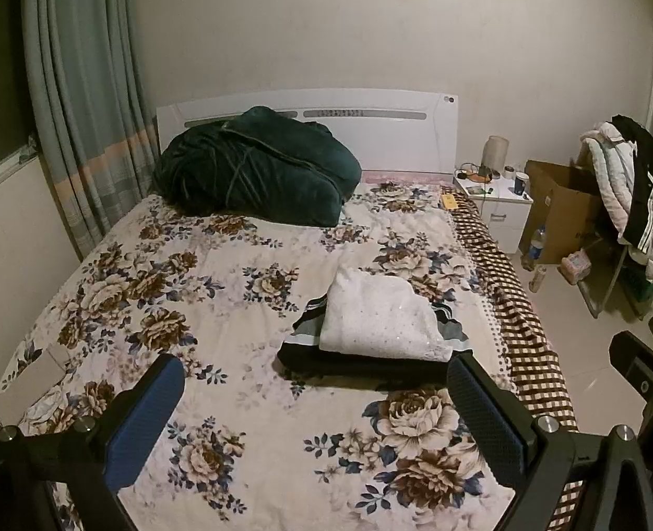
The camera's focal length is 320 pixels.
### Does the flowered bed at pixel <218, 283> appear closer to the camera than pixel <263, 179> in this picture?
Yes

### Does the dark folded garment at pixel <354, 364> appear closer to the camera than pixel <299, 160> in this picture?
Yes

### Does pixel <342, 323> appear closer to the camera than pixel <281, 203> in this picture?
Yes

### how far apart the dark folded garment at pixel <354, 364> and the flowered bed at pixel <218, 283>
Approximately 0.51 m

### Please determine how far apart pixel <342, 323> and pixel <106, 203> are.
Approximately 1.41 m

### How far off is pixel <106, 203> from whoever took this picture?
Approximately 1.34 m

